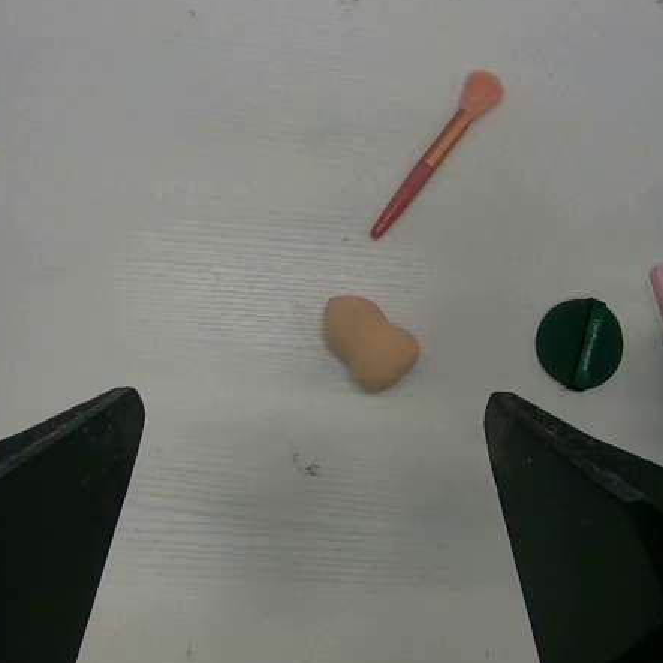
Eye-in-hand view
Sweeping upward from the bottom border of the picture, would the pink powder brush at (482, 93) be reached before the dark-green disc at (578, 343)? -> no
Between saying the pink powder brush at (482, 93) is on the photo's right and saying it is on the photo's left, which is accurate, the second or the first? -> the first
To move the dark-green disc at (578, 343) toward the frame edge it is already nearest, should the wrist yaw right or left? -> left
If you crop this photo from the bottom edge upward, is the pink powder brush at (482, 93) the last of the two to be cut away, compared with the dark-green disc at (578, 343)? -> yes
